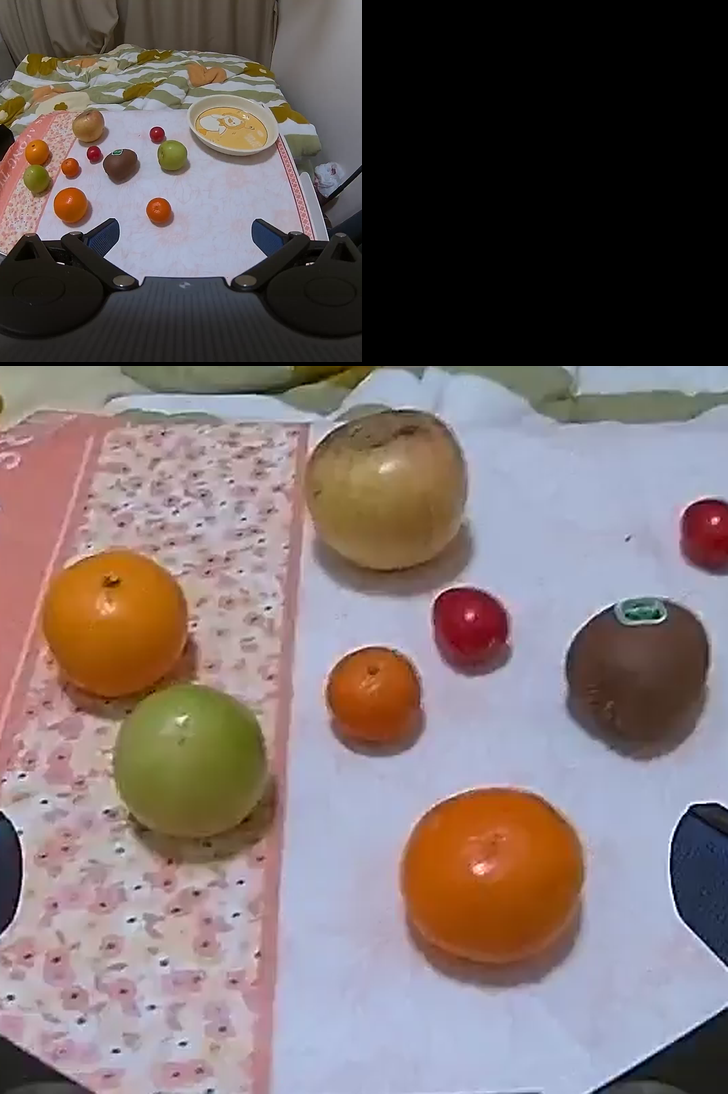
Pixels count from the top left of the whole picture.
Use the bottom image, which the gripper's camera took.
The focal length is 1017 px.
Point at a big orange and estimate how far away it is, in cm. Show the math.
Location: (493, 872)
Endpoints: (401, 880), (585, 880)
Apparent size = 585 - 401 = 184 px
Real size ≈ 5.8 cm
Distance = focal length * real size / apparent size = 1017 * 5.8 / 184 = 32.1 cm
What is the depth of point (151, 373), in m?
0.900
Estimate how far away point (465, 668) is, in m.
0.409
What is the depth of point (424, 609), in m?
0.435
